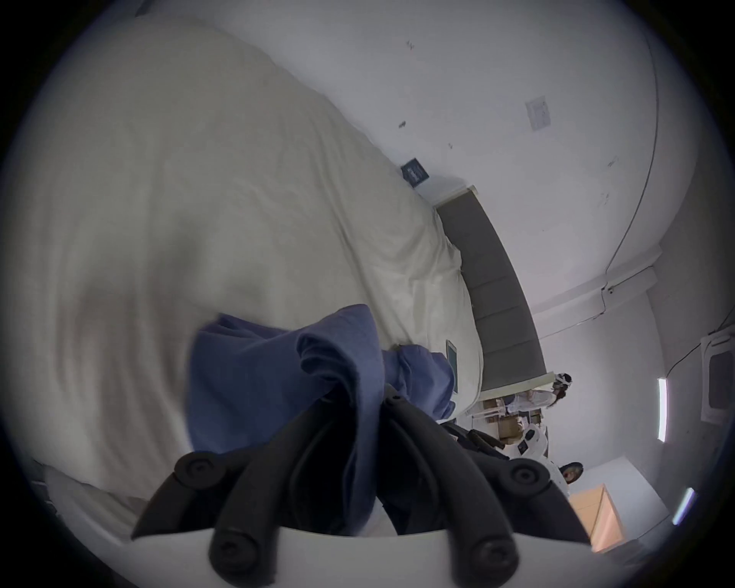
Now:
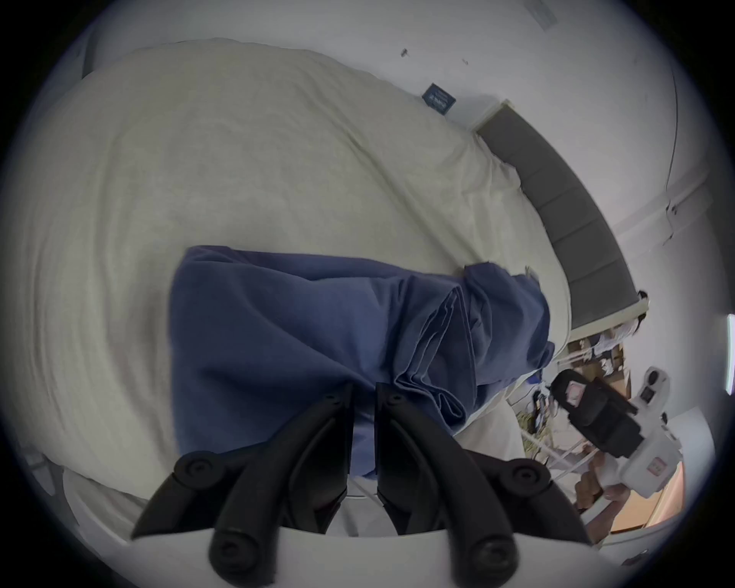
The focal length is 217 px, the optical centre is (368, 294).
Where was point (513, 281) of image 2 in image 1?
[430, 358]
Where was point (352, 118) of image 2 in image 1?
[345, 203]
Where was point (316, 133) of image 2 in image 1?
[319, 219]
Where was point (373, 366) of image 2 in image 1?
hidden
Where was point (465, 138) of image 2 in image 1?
[425, 218]
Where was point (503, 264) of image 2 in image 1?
[426, 342]
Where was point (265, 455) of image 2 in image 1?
on the gripper
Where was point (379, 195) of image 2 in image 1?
[353, 286]
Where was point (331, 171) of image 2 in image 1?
[325, 262]
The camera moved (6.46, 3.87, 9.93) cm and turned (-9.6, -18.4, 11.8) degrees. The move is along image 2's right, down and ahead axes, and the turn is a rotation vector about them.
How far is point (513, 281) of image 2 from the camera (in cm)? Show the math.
Same point in image 1: (430, 358)
Lens distortion: too large to triangulate
Estimated depth ≈ 23.2 cm
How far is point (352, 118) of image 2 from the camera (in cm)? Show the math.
Same point in image 1: (345, 203)
Lens distortion: too large to triangulate
Estimated depth ≈ 28.5 cm
